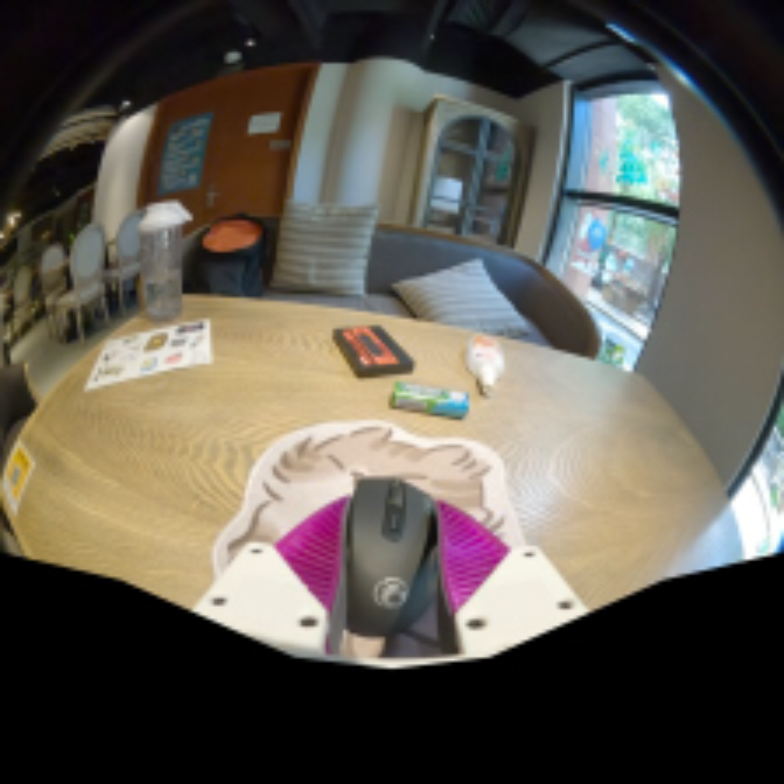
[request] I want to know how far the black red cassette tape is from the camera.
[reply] 16.1 in
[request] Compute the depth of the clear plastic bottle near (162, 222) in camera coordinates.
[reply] 12.8 in
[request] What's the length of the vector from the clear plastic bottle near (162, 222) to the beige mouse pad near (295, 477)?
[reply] 18.1 in
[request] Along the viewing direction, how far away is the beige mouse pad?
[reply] 9.4 in
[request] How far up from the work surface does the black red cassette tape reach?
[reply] 0.6 in
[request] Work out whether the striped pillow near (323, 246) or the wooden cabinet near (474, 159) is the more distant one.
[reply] the wooden cabinet
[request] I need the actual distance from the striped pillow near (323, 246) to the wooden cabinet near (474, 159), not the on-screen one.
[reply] 59.7 in
